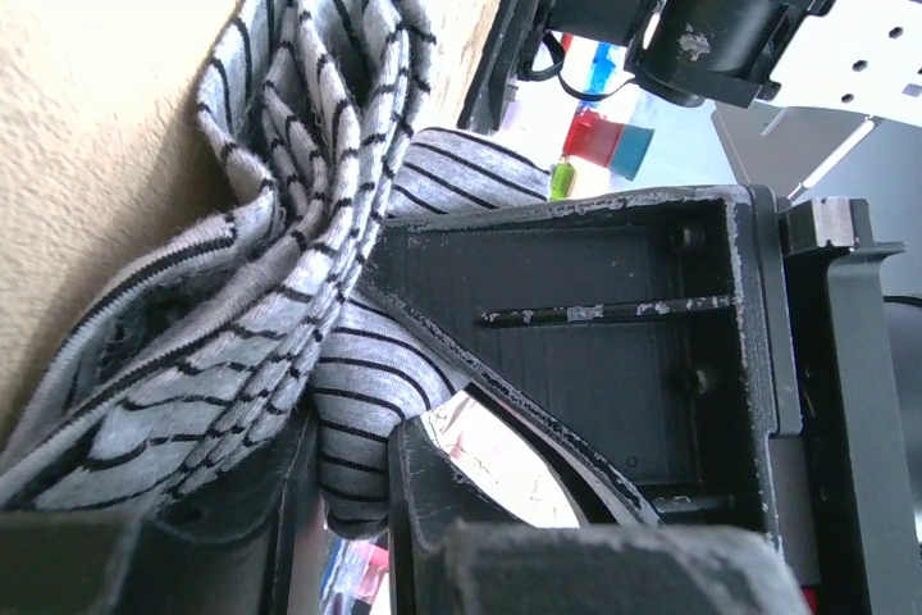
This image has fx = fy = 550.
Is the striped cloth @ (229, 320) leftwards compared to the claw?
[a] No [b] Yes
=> b
